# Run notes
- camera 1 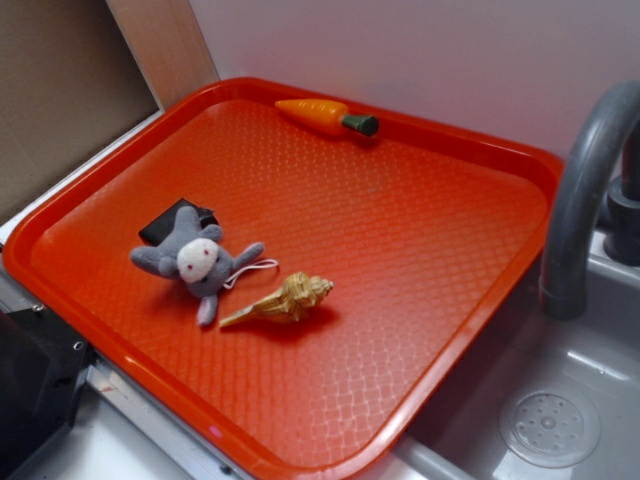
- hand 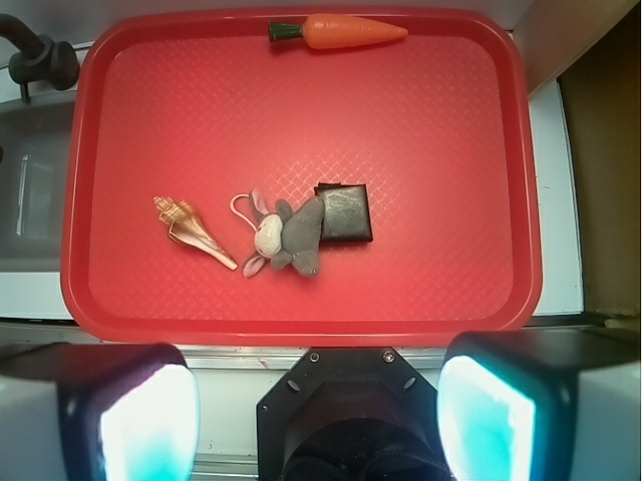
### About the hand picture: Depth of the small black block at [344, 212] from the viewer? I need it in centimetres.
27.0

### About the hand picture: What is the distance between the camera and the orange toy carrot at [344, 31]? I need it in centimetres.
29.9

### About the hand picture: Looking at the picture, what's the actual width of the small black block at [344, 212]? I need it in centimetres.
3.8

